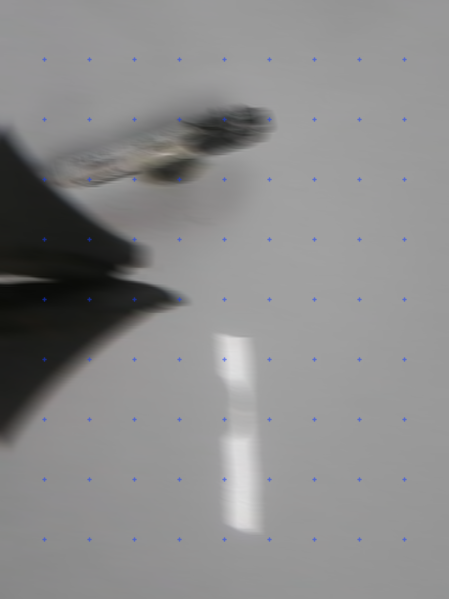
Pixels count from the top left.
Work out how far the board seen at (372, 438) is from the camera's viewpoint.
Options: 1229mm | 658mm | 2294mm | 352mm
352mm
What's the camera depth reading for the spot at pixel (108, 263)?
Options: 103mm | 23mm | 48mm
103mm
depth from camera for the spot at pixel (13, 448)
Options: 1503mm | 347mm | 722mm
347mm
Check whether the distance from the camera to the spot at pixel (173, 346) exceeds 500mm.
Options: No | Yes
No
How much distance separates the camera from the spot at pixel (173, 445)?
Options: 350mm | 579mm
350mm
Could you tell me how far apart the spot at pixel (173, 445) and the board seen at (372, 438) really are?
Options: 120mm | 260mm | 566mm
120mm
